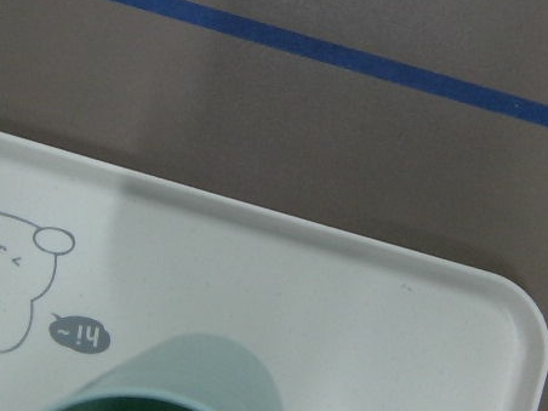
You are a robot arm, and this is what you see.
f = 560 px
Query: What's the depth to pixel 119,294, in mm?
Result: 257 mm.
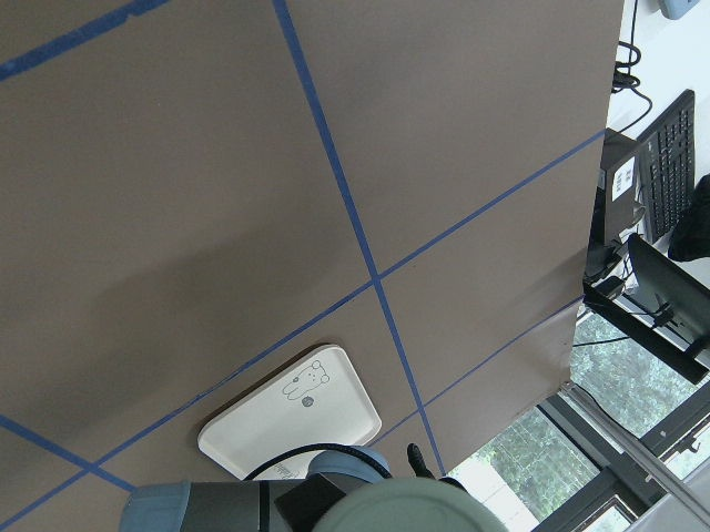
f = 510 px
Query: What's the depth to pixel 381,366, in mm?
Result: 789 mm.
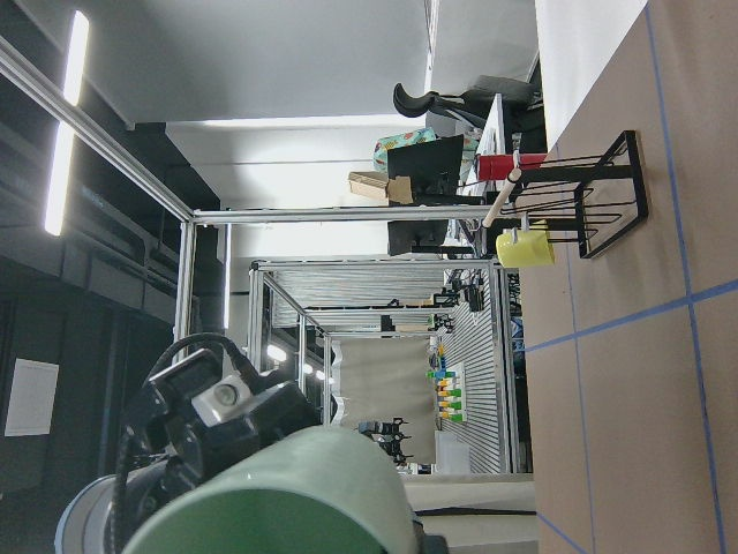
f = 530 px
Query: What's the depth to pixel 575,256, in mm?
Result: 1006 mm.
